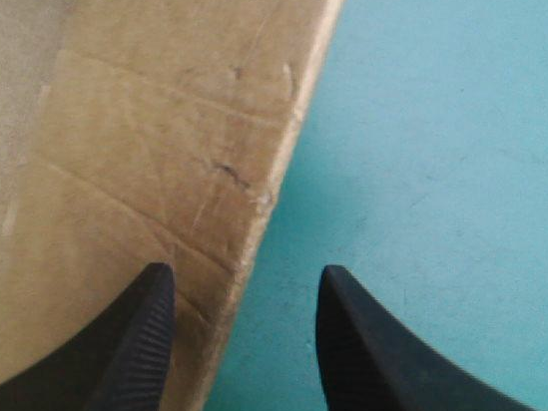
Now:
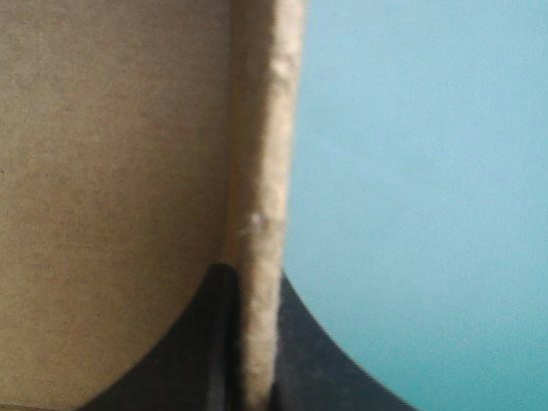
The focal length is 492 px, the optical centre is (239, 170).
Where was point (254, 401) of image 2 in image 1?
moved
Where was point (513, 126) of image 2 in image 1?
out of view
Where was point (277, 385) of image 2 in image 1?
on the gripper
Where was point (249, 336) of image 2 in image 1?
moved
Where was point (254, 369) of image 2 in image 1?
moved
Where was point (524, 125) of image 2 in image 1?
out of view
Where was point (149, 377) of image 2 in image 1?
on the gripper
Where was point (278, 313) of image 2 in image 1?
on the gripper
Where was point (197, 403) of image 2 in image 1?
on the gripper
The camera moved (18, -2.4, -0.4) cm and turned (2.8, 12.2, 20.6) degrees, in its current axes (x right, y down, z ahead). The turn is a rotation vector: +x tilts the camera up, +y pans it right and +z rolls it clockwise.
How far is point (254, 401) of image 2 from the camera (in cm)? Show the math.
Same point in image 1: it moved, so can't triangulate
Depth ≈ 8.1 cm
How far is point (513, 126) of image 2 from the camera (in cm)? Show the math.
Same point in image 1: out of view, so can't triangulate
Depth ≈ 26.9 cm
